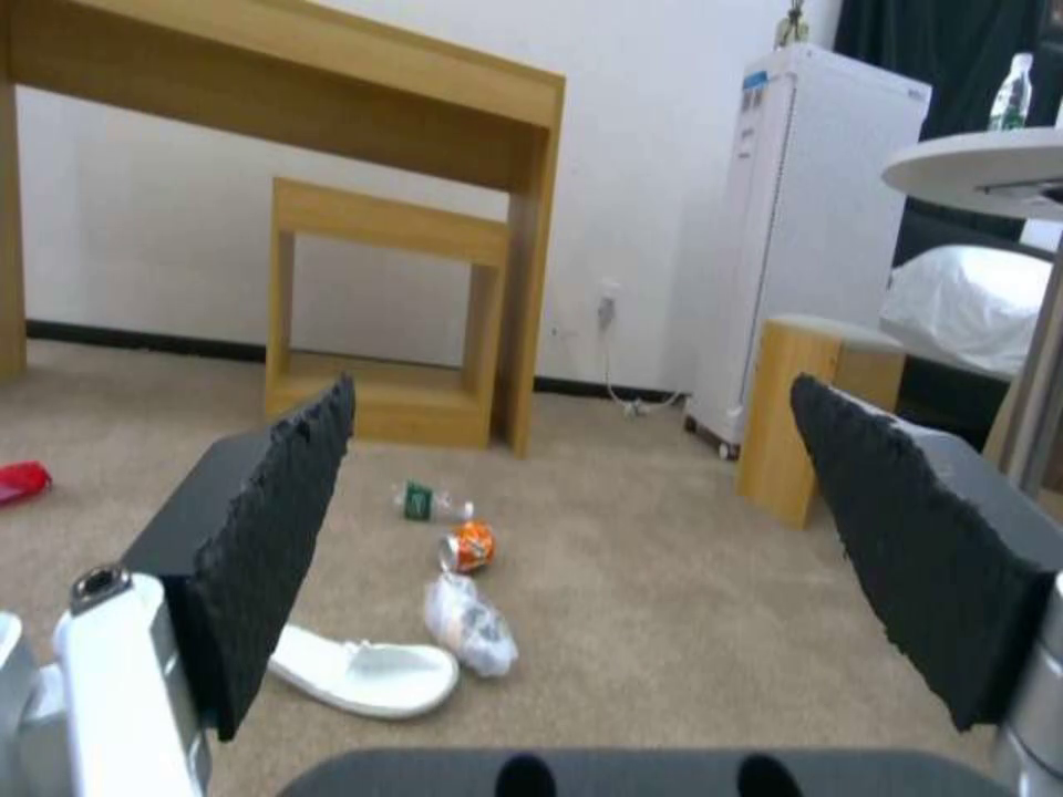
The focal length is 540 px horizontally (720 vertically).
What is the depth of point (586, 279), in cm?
219.1
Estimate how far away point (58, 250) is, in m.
1.658
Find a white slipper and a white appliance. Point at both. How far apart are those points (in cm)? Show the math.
White slipper: pixel (393, 682), depth ≈ 68.3 cm
White appliance: pixel (809, 219), depth ≈ 175.0 cm
Offset across the image ≈ 129.8 cm
Depth offset = 175.0 - 68.3 = 106.7 cm
Distance = √(offset across the image² + depth offset²) = √(129.8² + 106.7²) = 168.0 cm
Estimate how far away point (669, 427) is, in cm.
208.5
